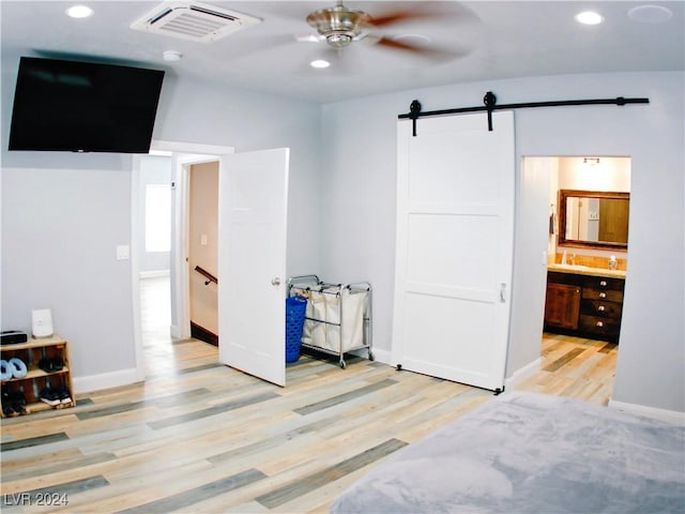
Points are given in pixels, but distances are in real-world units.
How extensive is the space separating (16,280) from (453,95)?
148 inches

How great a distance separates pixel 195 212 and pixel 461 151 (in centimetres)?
312

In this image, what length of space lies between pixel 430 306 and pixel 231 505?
2701mm

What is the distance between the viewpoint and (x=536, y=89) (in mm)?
4430

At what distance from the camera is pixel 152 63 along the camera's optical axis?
4266mm

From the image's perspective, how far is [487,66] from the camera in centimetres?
415

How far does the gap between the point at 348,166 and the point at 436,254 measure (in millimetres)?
1384

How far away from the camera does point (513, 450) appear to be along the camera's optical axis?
7.42 ft

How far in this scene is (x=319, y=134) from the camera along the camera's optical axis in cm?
595

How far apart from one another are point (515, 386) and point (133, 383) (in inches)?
128

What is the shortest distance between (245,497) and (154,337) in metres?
3.72

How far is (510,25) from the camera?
3.14m

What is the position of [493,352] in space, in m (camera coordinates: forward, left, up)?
(4.71, -1.27, -0.80)

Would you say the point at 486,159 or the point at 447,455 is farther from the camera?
the point at 486,159

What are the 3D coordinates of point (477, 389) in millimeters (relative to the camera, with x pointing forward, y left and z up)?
(4766, -1145, -1118)

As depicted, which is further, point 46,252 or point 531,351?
point 531,351

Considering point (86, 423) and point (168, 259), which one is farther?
point (168, 259)

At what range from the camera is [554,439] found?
2.36 meters

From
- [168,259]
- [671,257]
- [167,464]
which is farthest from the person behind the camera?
[168,259]

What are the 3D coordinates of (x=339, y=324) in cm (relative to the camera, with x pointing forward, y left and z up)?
(531, 3, -64)

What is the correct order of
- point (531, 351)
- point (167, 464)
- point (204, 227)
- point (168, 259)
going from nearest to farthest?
point (167, 464) → point (531, 351) → point (204, 227) → point (168, 259)

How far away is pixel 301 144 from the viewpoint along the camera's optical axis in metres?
5.79

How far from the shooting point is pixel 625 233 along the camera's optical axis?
6.73 m
